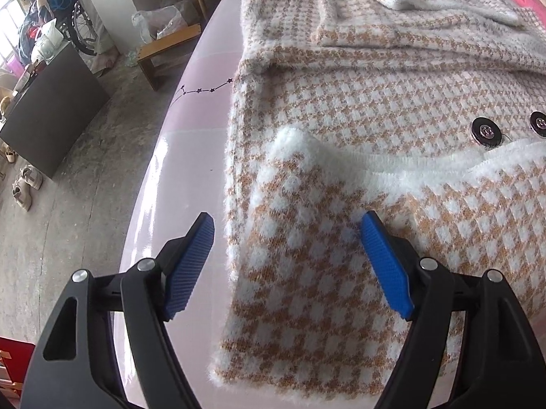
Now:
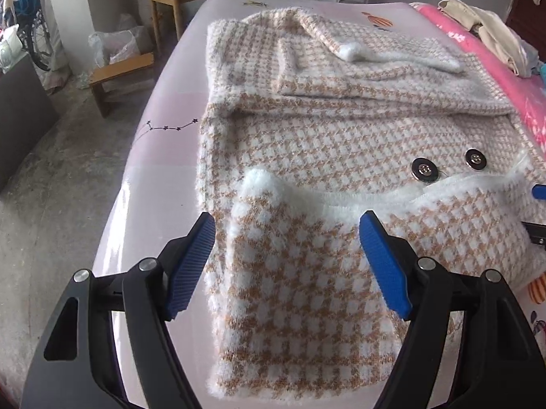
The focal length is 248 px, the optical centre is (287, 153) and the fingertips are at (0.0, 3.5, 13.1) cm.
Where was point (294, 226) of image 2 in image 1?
[329, 195]
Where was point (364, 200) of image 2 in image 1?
[415, 166]
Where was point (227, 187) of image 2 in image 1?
[258, 149]
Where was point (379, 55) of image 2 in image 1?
[430, 3]
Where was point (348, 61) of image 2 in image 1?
[395, 9]
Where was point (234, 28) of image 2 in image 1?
out of view
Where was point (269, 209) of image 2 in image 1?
[298, 175]
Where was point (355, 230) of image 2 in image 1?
[401, 202]
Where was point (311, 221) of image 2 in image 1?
[349, 189]
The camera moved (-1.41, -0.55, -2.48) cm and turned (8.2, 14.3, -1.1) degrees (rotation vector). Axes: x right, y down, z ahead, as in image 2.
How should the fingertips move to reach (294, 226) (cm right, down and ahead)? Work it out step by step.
Match in image 1: (329, 195)
Lens distortion: small
With the camera's turn undone = (329, 195) rotated by (-8.2, -14.3, 1.1) degrees = (266, 232)
Shift in x = 266 − 294 = -28 px
Pixels from centre = 266 − 287 = -21 px
Depth = (focal length × move right − pixels from centre × move ahead) / shift = (248 × (-1.41) − (-21) × (-2.48)) / (-28) = (-349.68 − 52.08) / (-28) = -401.76 / (-28) = 14.3 cm
Right of the camera = (x − centre x) × depth / focal length = (294 − 287) × 14.3 / 248 = 0.4 cm
Down from the camera = (y − centre y) × depth / focal length = (226 − 153) × 14.3 / 248 = 4.2 cm
Offset = (right, down, depth) − fingertips = (0.4, 4.2, 14.3) − (0.0, 3.5, 13.1) = (0.4, 0.7, 1.2) cm
Between the fingers? maybe
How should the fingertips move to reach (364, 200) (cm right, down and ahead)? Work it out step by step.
Match in image 1: (415, 166)
Lens distortion: too large to triangulate
Estimated depth ≈ 17.5 cm
Right of the camera ≈ 5.7 cm
Down from the camera ≈ 3.5 cm
Offset = (right, down, depth) − fingertips = (5.7, 3.5, 17.5) − (0.0, 3.5, 13.1) = (5.7, 0.0, 4.4) cm
Between the fingers? no
